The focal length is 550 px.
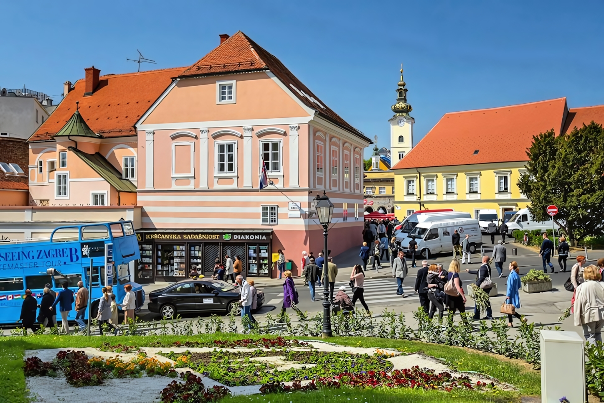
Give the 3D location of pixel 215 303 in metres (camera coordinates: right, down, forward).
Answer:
(-3.20, 3.78, 20.28)

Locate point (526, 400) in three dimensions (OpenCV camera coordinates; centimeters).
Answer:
(341, 302, 830)

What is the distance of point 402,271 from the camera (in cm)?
2178

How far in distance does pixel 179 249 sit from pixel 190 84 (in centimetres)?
957

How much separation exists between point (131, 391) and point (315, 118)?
22.7 metres

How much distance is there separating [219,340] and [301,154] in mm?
17851

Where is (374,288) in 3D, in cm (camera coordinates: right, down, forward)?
(325, 389, 2458)

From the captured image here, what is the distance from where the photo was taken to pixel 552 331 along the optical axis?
7520 mm

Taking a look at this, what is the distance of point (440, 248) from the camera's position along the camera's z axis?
105ft

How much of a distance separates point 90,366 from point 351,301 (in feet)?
29.7

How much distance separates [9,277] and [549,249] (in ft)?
72.5

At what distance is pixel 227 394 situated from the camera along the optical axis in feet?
27.6

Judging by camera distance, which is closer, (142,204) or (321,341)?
(321,341)

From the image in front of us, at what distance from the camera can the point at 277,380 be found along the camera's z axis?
31.0 feet

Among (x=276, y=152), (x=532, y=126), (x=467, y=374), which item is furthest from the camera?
(x=532, y=126)

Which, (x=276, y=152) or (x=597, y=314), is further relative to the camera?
(x=276, y=152)

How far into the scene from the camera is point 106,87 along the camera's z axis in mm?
42625

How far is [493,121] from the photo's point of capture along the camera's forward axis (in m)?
59.2

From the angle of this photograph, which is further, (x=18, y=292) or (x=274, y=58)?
(x=274, y=58)

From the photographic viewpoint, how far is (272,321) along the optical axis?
1756cm

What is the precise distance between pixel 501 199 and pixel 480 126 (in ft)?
31.5

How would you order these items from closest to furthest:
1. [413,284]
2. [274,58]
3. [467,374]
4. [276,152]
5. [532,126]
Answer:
[467,374]
[413,284]
[276,152]
[274,58]
[532,126]

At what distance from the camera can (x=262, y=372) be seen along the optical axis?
1010 cm
